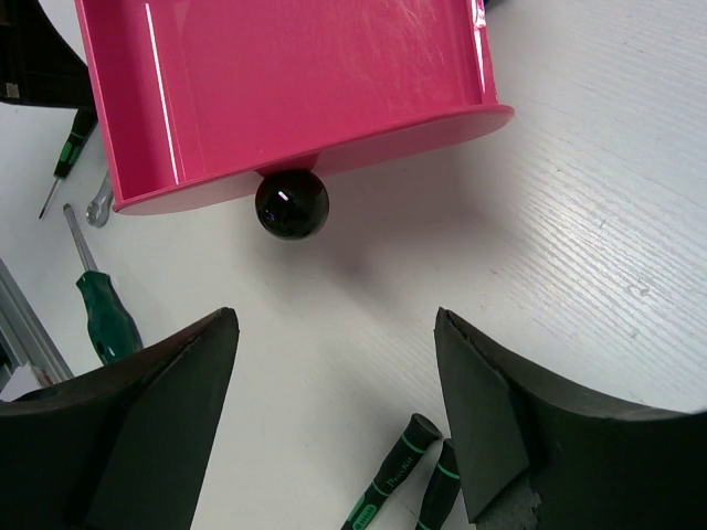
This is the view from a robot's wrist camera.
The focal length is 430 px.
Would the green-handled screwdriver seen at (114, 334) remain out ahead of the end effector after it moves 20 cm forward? No
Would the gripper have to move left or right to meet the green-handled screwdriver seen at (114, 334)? Left
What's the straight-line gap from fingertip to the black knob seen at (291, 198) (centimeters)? 5.1 cm
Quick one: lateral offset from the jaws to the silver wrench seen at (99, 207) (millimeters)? Left by 239 mm
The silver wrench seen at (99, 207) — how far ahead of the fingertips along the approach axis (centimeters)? 22.5 cm
